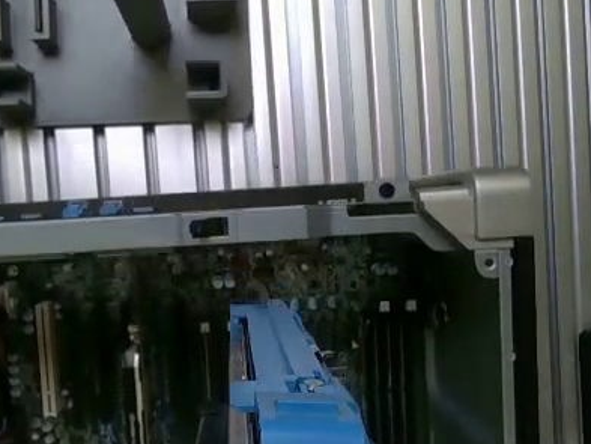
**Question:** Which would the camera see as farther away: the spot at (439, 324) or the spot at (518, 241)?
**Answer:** spot at (439, 324)

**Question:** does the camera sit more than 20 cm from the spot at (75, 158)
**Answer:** yep

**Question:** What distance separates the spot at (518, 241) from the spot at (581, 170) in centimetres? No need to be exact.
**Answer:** 22

